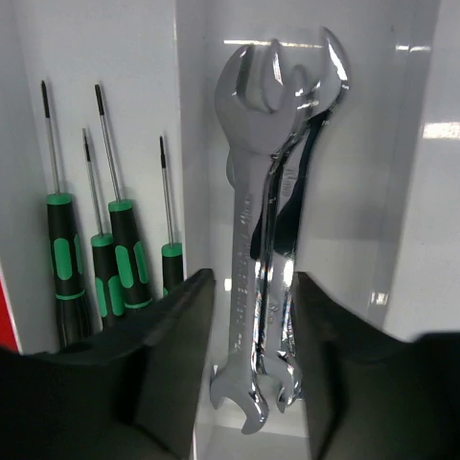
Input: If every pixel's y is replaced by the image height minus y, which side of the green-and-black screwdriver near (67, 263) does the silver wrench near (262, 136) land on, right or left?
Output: right
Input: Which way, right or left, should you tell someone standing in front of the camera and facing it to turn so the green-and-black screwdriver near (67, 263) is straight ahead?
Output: right
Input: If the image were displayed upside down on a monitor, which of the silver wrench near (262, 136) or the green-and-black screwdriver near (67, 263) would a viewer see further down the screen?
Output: the silver wrench
